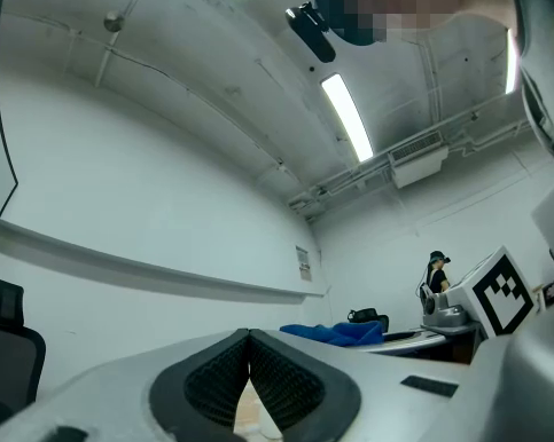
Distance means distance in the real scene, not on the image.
**Question:** Calculate the distance from the point at x=192, y=207 to the point at x=95, y=191.
**Answer:** About 0.77 m apart.

**Question:** ok so the point at x=95, y=191 and the point at x=384, y=304, which one is further away from the camera in this shot
**Answer:** The more distant is the point at x=384, y=304.

**Question:** How far off is the point at x=161, y=195 from whoever took this picture?
**Answer:** 1.19 m.

**Question:** How far into the scene is the point at x=242, y=102, counting from the camera?
**Answer:** Maybe 1.85 m.

**Question:** What's nearer the camera in this picture, the point at x=247, y=155 or the point at x=201, y=150?
**Answer:** I'd say the point at x=201, y=150.

**Question:** Tell me if the point at x=192, y=207 is beyond 2.6 m from the camera.
**Answer:** no

